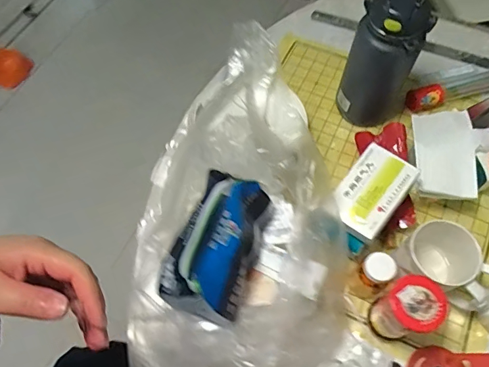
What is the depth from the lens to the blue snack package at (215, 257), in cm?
51.4
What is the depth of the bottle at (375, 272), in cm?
60.2
